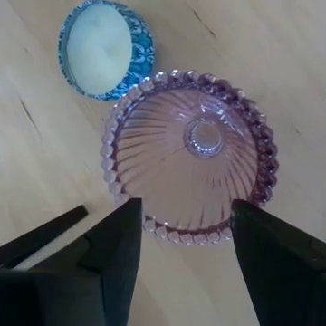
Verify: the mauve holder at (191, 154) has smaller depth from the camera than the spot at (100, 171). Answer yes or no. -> Yes
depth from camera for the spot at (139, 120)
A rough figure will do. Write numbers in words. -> Thirteen centimetres
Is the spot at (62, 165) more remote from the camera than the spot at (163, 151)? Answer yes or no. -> Yes
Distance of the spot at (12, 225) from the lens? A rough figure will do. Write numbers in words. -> Thirty-one centimetres
